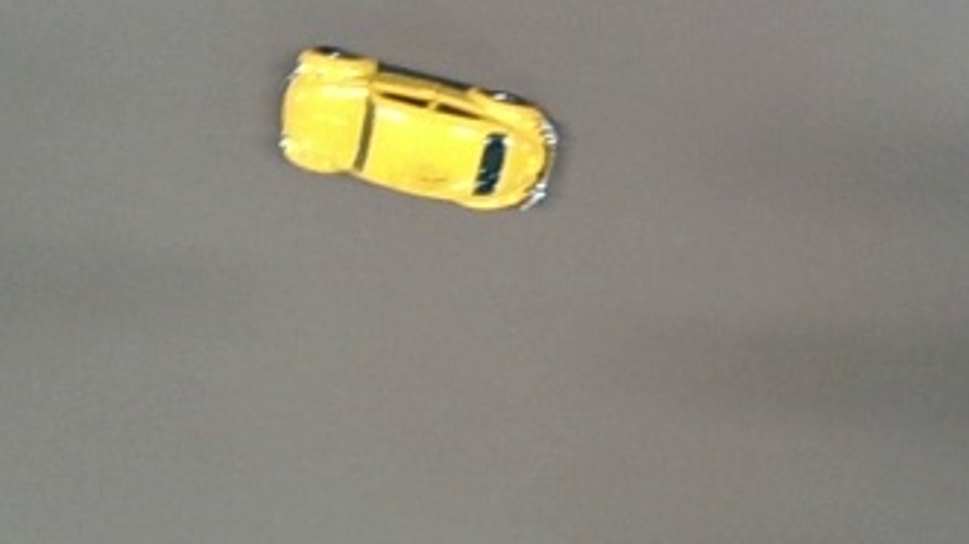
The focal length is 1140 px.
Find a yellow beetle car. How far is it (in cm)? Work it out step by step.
Location: (402, 130)
Opposite edges: (286, 100), (553, 167)
Span in pixels = sqrt((553 - 286)^2 + (167 - 100)^2) = 275 px
Real span ≈ 10.8 cm
Depth = focal length * real span / span in pixels = 1140 * 10.8 / 275 = 44.8 cm
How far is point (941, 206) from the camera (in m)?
0.47
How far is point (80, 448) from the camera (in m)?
0.52
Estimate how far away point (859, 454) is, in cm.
50.2
